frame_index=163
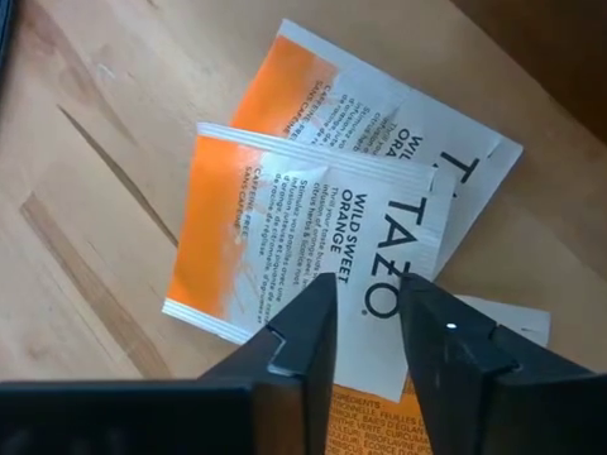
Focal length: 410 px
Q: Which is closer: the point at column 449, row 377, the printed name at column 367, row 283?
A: The point at column 449, row 377
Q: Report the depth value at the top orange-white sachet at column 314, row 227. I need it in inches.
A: 4.7 inches
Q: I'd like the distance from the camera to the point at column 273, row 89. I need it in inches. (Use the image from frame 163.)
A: 5.1 inches
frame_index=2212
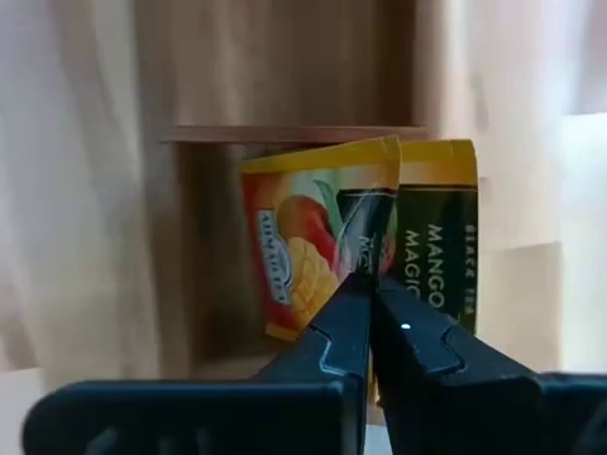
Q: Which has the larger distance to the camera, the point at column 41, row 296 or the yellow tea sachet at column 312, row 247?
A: The point at column 41, row 296
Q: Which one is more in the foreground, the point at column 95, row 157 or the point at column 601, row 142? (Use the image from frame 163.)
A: The point at column 601, row 142
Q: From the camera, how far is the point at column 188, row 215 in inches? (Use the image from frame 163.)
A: 5.4 inches
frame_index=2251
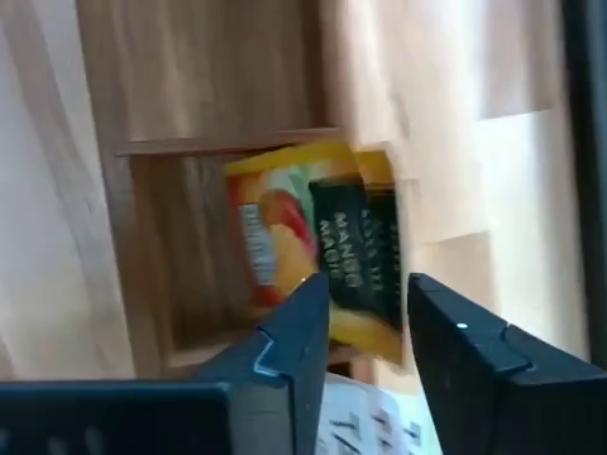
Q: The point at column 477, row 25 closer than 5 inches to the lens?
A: No
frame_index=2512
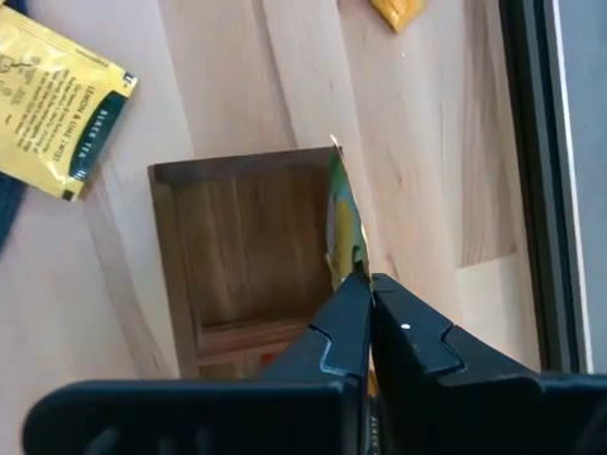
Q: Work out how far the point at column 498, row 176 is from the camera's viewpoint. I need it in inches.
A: 9.5 inches
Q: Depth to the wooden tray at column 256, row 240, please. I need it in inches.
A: 8.4 inches
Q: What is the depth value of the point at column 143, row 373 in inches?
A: 8.6 inches
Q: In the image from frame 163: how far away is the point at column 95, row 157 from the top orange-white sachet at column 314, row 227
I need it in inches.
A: 3.8 inches
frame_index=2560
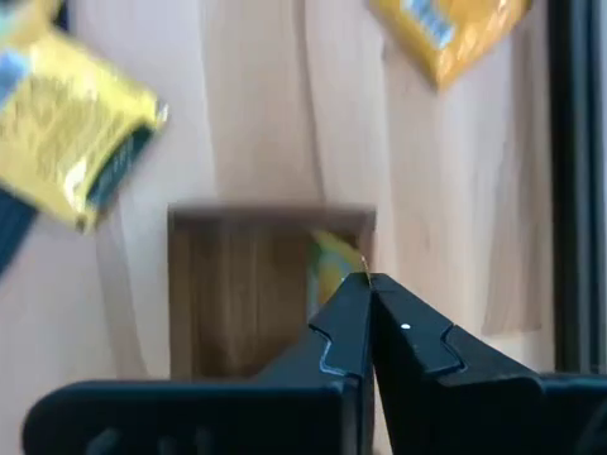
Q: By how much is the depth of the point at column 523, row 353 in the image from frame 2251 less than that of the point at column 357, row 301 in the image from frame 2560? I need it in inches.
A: 0.9 inches
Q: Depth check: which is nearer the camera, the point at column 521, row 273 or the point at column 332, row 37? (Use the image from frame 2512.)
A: The point at column 332, row 37
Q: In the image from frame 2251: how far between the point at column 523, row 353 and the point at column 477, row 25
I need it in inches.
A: 7.0 inches
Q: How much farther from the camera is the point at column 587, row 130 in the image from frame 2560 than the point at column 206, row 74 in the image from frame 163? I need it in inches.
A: 2.4 inches
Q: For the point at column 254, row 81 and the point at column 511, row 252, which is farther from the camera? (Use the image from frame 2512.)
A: The point at column 511, row 252
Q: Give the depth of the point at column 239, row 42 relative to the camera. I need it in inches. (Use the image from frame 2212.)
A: 5.7 inches
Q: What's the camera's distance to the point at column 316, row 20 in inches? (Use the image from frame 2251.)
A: 6.7 inches
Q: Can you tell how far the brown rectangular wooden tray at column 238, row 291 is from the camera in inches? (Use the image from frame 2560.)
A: 7.8 inches
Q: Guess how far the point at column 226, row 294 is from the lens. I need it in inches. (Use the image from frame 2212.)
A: 6.4 inches
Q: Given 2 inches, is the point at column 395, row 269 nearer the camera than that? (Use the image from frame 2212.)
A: No
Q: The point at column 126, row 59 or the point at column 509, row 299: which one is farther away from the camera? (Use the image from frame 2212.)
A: The point at column 509, row 299
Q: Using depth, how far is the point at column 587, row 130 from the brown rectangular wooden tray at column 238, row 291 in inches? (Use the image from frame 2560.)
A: 7.9 inches
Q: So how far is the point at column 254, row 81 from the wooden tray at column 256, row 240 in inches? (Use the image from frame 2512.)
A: 3.2 inches
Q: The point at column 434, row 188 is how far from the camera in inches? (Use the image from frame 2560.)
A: 8.5 inches
